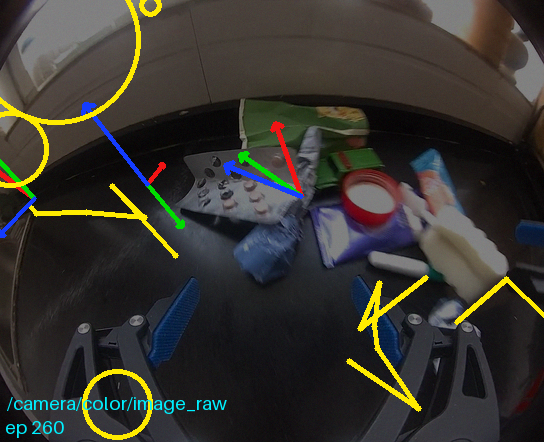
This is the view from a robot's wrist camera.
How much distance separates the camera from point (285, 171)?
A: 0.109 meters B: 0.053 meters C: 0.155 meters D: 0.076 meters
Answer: C
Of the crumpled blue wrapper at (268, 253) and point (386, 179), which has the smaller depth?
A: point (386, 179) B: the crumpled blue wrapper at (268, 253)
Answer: B
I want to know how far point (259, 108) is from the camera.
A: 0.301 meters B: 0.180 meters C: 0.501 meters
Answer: B
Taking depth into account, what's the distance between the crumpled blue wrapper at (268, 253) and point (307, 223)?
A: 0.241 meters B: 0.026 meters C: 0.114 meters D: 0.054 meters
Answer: D
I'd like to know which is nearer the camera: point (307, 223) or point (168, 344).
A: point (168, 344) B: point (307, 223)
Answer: A
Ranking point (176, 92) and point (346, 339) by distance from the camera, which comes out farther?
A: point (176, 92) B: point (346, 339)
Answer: A
